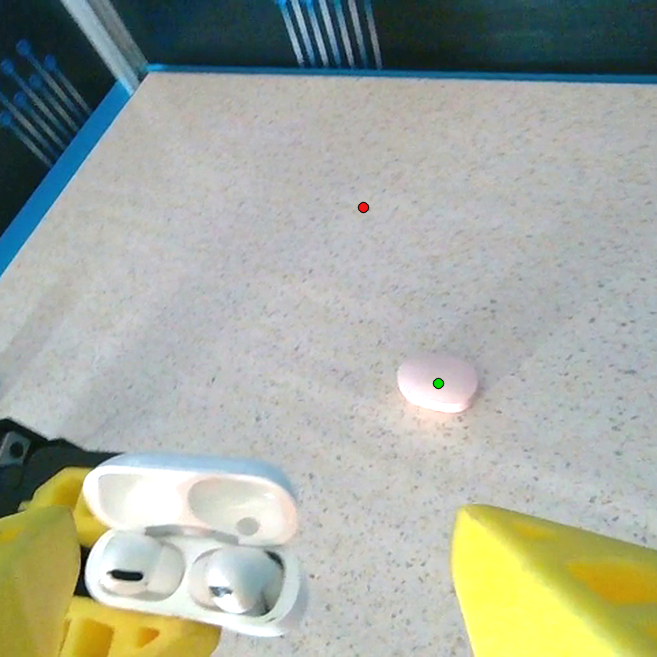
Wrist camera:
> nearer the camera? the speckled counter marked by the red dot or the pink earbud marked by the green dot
the pink earbud
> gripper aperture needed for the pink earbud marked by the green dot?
0.058 m
